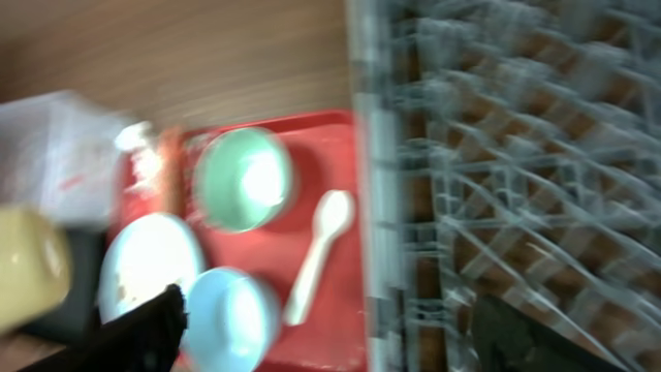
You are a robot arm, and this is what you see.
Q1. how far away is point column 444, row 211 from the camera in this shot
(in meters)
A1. 0.322

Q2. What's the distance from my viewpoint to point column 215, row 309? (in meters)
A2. 0.409

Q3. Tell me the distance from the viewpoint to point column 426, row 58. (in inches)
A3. 13.6

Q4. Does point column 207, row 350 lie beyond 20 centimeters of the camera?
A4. yes

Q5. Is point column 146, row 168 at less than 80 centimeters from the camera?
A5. yes

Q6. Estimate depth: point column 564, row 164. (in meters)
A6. 0.285

